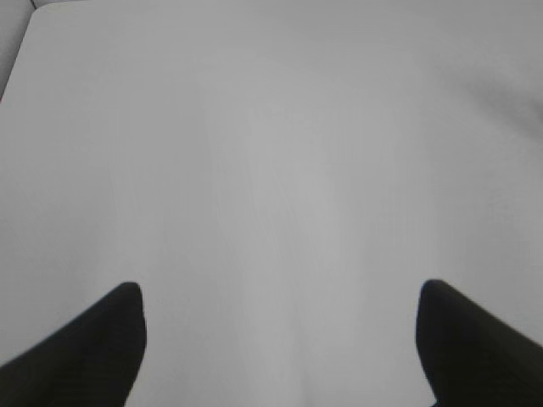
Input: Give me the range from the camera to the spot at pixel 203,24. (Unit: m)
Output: 0.583m.
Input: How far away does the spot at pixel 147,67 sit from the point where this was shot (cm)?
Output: 53.2cm.
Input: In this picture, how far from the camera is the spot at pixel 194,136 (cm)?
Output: 46.2cm.
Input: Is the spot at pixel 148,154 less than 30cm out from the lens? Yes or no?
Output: No.
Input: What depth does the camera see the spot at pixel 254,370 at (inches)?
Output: 12.6in.
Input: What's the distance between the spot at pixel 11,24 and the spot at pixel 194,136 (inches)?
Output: 13.2in.
